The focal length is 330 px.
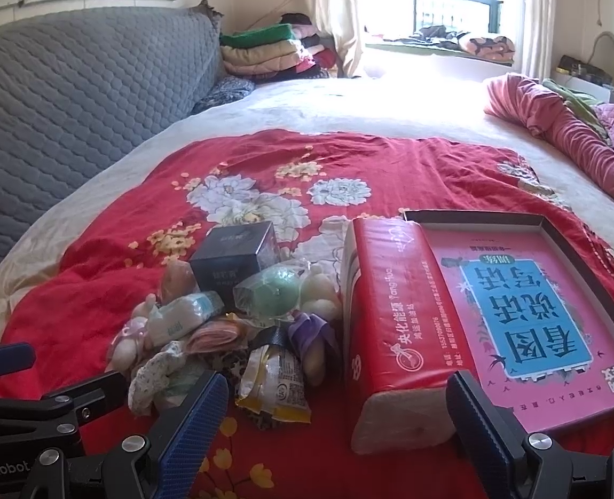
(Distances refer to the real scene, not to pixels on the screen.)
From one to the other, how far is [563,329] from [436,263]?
177 millimetres

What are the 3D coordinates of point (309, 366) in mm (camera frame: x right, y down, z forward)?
(1, 85, 231)

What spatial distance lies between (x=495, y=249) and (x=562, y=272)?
100mm

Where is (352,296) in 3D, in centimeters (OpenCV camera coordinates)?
(3.2, 3.4, 23.5)

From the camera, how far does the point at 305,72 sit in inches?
71.96

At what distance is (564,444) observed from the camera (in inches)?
6.67

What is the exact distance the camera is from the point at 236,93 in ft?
4.794

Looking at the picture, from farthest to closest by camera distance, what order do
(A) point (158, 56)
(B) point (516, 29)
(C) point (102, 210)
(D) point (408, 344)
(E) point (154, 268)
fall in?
(B) point (516, 29) > (A) point (158, 56) > (C) point (102, 210) > (E) point (154, 268) > (D) point (408, 344)

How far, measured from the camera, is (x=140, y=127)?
3.349 ft

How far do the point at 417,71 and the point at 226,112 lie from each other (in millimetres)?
2153

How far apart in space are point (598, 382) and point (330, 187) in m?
0.484

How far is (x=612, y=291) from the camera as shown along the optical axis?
0.941 ft

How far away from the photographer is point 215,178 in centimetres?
63.7

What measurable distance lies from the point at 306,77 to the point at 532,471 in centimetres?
213.0

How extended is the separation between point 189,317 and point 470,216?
14.40 inches

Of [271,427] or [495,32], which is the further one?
[495,32]

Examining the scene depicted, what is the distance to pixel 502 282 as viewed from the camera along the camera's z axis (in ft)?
1.082

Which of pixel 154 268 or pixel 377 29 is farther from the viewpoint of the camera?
pixel 377 29

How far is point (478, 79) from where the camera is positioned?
96.96 inches

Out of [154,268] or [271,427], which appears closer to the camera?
[271,427]

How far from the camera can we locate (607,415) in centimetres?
15.6

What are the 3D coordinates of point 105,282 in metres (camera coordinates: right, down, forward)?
(-0.272, 0.036, 0.382)

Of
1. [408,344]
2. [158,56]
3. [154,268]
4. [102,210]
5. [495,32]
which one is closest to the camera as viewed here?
[408,344]
